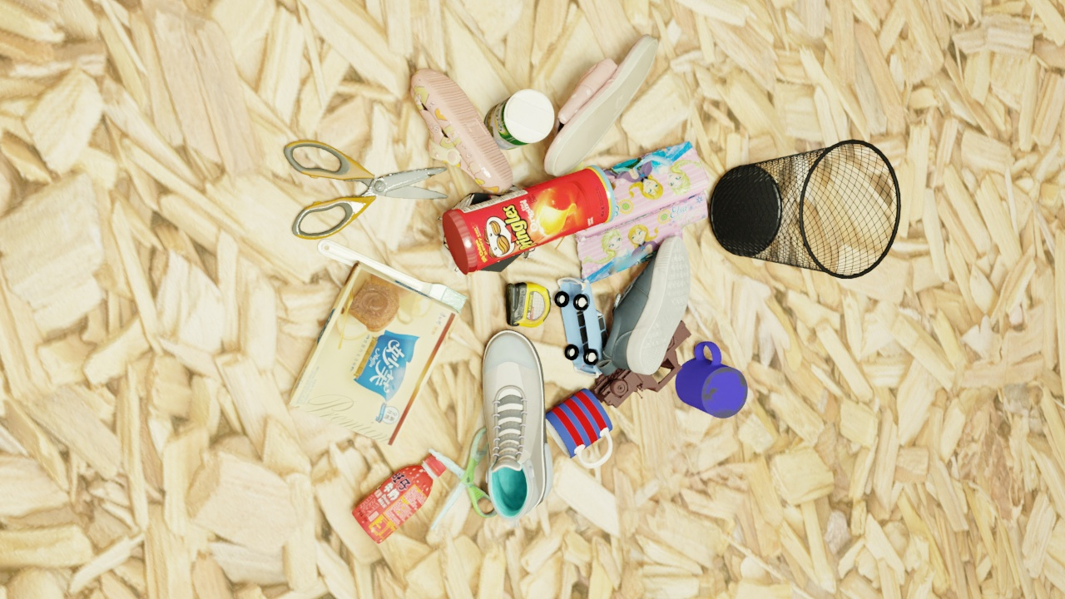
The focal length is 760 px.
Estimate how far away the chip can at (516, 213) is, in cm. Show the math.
Edges: (445, 245), (610, 185)
Actual span across the view ≈ 22.8 cm
Span in pixels = √((610 - 445)² + (245 - 185)²) = 176 px
Distance = focal length × actual span / span in pixels = 760 × 22.8 / 176 = 98.5 cm
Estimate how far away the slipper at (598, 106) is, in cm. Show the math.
Edges: (655, 38), (550, 174)
Actual span across the view ≈ 23.8 cm
Span in pixels = √((655 - 550)² + (174 - 38)²) = 172 px
Distance = focal length × actual span / span in pixels = 760 × 23.8 / 172 = 105.2 cm
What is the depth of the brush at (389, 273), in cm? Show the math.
Edges: (319, 242), (464, 305)
Actual span across the view ≈ 21.8 cm
Span in pixels = √((464 - 319)² + (305 - 242)²) = 158 px
Distance = focal length × actual span / span in pixels = 760 × 21.8 / 158 = 104.9 cm
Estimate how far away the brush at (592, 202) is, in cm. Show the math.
Edges: (583, 168), (596, 226)
Actual span across the view ≈ 8.3 cm
Span in pixels = √((596 - 583)² + (226 - 168)²) = 59 px
Distance = focal length × actual span / span in pixels = 760 × 8.3 / 59 = 106.9 cm
